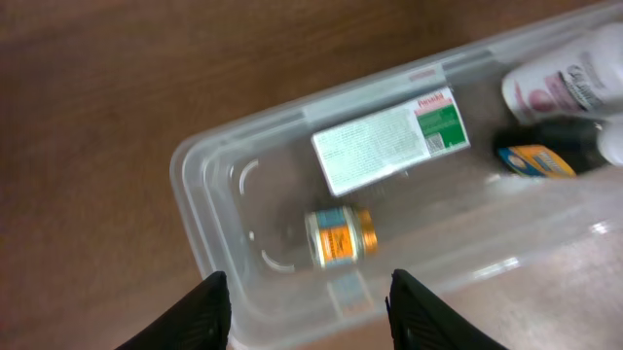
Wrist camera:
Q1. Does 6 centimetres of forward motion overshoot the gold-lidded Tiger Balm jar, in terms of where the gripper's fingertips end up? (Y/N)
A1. N

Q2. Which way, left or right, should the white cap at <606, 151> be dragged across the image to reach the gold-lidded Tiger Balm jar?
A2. left

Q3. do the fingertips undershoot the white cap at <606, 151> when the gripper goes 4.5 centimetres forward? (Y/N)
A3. Y

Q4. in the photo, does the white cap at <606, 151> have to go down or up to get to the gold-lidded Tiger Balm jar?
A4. down

